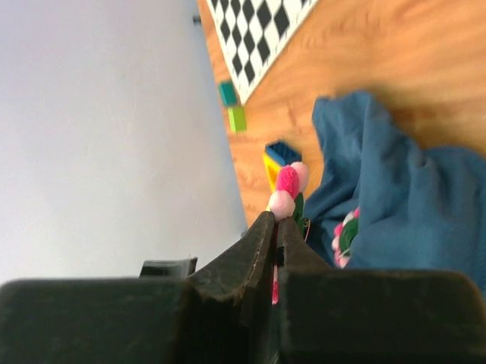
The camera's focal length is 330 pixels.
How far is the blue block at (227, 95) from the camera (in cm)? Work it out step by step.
Physical size: about 5.2 cm
Edge pixels: (224, 82), (231, 106)
Apparent size = sqrt((231 - 224)^2 + (106 - 82)^2) = 25 px
Distance from the camera = focal length * physical size / apparent size = 330 * 5.2 / 25 = 68.6 cm
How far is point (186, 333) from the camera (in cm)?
3.7
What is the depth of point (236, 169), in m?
0.806
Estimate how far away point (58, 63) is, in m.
0.661
